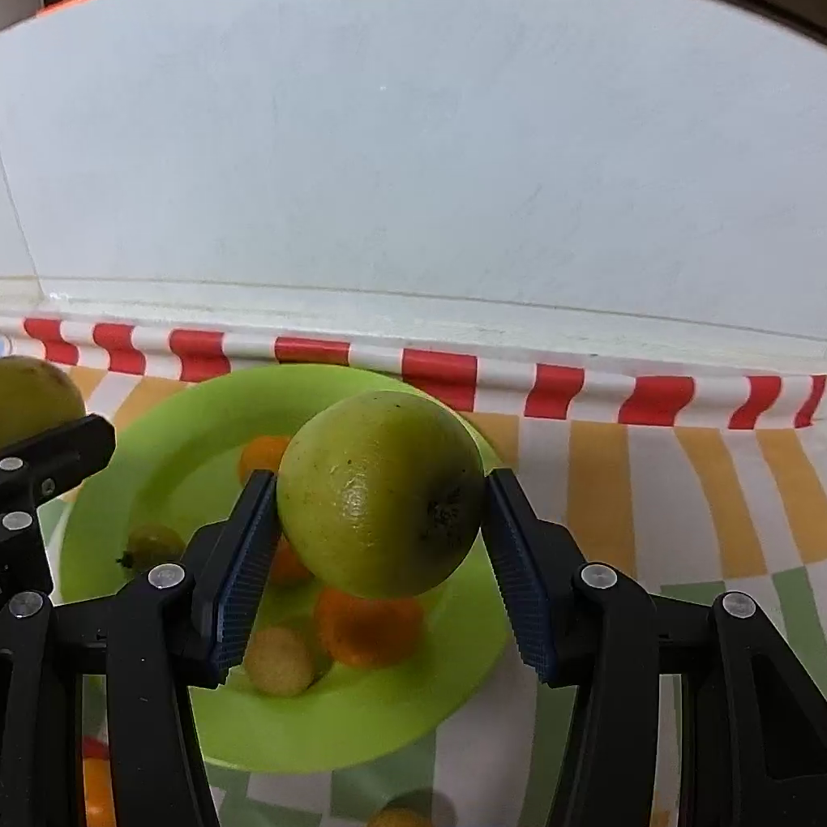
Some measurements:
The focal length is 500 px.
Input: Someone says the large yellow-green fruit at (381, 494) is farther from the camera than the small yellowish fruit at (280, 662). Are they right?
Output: No
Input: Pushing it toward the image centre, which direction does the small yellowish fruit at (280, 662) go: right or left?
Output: Right
